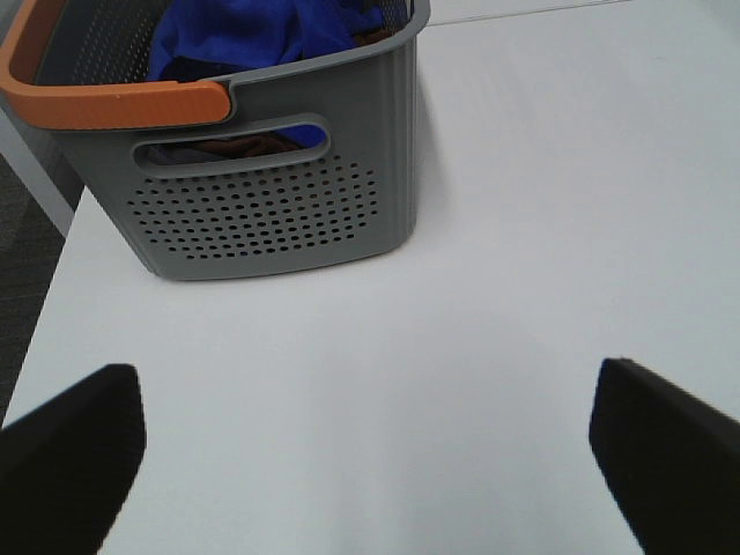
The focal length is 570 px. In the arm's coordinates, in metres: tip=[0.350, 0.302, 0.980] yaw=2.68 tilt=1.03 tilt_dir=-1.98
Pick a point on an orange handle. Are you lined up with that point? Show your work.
Orange handle: at (110, 103)
Spot straight below the gripper: below the picture
Error right in the picture ≈ -0.144 m
Error up in the picture ≈ 0.207 m
Picture right, in the arm's axes = (cos(yaw), sin(yaw)) = (cos(2.68), sin(2.68)) = (-0.895, 0.445)
Picture up, in the arm's axes = (-sin(yaw), cos(yaw)) = (-0.445, -0.895)
Move = error right * picture right + error up * picture up = -0.144 * (-0.895, 0.445) + 0.207 * (-0.445, -0.895) = (0.037, -0.249) m
Target = tip + move = (0.350, 0.302) + (0.037, -0.249) = (0.387, 0.053) m
Length of the move = sqrt(0.037^2 + (-0.249)^2) = 0.252 m
Lined up (within 0.02 m)? 0.252 >= 0.02, so no
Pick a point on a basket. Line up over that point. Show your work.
Basket: at (279, 213)
Spot straight below the gripper: below the picture
Error right in the picture ≈ -0.075 m
Error up in the picture ≈ 0.223 m
Picture right, in the arm's axes = (cos(yaw), sin(yaw)) = (cos(2.68), sin(2.68)) = (-0.895, 0.445)
Picture up, in the arm's axes = (-sin(yaw), cos(yaw)) = (-0.445, -0.895)
Move = error right * picture right + error up * picture up = -0.075 * (-0.895, 0.445) + 0.223 * (-0.445, -0.895) = (-0.032, -0.233) m
Target = tip + move = (0.350, 0.302) + (-0.032, -0.233) = (0.318, 0.069) m
Length of the move = sqrt((-0.032)^2 + (-0.233)^2) = 0.235 m
Lined up before moving (within 0.02 m)? 0.235 >= 0.02, so no
